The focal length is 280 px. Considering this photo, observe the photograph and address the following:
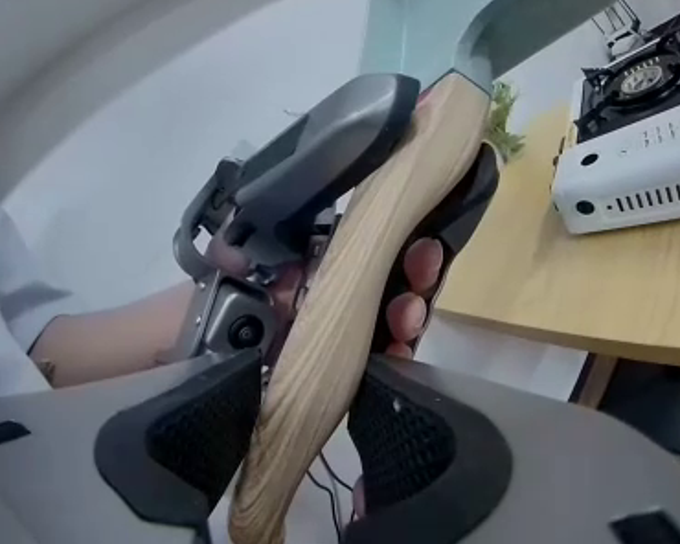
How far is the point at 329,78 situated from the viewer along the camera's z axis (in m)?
0.41

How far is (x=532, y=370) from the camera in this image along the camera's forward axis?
23.64 inches

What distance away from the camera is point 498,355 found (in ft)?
1.77

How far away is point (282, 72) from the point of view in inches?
14.80

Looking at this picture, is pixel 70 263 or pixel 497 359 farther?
pixel 497 359

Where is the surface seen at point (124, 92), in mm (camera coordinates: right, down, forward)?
(-320, -258, 281)

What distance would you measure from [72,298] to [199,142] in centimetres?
28.9

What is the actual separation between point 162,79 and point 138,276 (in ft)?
0.99

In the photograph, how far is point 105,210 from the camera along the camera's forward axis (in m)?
0.29

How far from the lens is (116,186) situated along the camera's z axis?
0.29 meters

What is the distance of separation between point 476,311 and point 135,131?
562 millimetres

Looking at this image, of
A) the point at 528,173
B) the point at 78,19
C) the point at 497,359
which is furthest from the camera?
the point at 497,359

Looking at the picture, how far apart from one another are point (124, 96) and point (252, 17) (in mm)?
270

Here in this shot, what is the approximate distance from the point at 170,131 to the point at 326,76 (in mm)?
282

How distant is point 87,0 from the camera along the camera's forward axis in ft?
0.60

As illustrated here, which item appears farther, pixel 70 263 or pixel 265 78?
pixel 265 78

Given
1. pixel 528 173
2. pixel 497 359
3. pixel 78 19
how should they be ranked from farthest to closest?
pixel 497 359 → pixel 528 173 → pixel 78 19

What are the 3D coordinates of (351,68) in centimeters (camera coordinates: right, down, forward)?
(3.3, -36.7, 42.6)

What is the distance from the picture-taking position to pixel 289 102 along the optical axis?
0.38 metres

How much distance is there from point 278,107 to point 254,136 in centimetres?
6.7

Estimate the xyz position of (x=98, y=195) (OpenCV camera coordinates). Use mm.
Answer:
(-330, -92, 285)

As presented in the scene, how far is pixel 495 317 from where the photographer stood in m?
0.37

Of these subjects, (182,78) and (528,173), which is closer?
(182,78)
